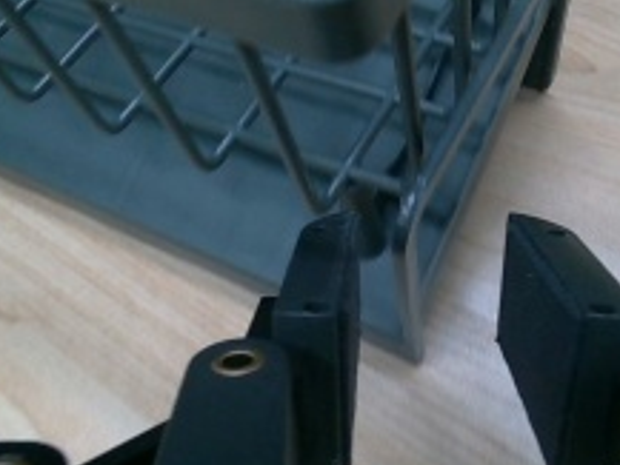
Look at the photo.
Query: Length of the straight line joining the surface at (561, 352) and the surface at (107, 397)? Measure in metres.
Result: Somewhere around 0.121 metres.
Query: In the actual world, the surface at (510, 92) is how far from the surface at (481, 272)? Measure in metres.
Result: It comes to 0.047 metres.
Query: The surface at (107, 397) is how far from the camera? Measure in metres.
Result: Approximately 0.161 metres.
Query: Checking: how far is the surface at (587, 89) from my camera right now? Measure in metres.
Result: 0.177 metres from the camera.
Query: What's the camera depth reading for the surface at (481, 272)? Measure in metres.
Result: The depth is 0.155 metres.
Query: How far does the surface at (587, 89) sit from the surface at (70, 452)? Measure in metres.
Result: Around 0.171 metres, point to point.
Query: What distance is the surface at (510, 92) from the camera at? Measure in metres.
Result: Estimated at 0.157 metres.
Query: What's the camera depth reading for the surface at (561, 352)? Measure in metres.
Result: Maybe 0.077 metres.
